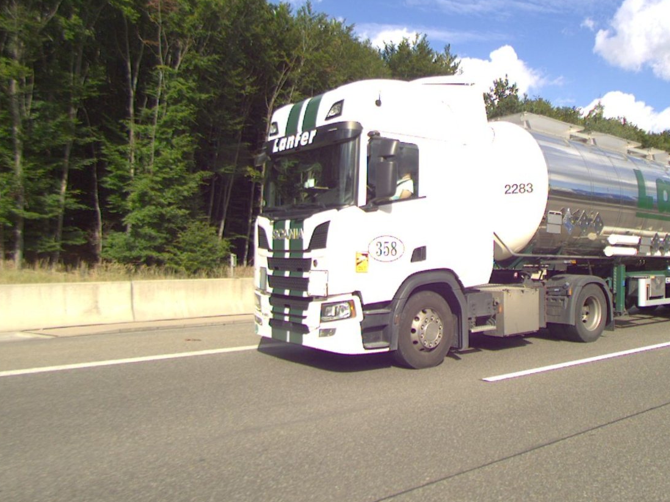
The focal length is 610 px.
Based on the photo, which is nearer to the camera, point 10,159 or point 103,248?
point 10,159

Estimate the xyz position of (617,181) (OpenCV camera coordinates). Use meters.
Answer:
(5.07, -1.20, 10.36)

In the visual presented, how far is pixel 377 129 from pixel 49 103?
31847 mm

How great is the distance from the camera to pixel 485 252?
27.4 feet

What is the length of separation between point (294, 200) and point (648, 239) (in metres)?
6.78

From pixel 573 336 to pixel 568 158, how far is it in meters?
2.98

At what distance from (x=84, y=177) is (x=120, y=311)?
128 feet

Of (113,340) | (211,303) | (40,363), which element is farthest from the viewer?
(211,303)

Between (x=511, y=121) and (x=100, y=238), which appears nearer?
(x=511, y=121)

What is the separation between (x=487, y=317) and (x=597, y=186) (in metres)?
3.05

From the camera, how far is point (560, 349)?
348 inches

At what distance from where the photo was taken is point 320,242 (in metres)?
8.04

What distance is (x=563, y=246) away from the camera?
33.7 ft

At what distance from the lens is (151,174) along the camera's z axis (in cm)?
3548

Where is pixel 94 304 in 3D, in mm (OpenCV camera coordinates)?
(-4438, 959, 11914)

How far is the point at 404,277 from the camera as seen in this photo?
797cm

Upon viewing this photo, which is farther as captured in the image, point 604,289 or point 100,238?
point 100,238

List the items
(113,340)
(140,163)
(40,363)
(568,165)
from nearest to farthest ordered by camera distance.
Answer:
(40,363) < (568,165) < (113,340) < (140,163)

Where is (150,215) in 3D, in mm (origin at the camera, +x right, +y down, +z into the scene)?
(-10131, -1907, 35193)

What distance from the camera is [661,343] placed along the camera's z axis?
9.39 meters

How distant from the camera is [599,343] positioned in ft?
30.7

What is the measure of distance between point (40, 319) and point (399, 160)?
6925 mm

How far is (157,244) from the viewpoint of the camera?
3738 centimetres
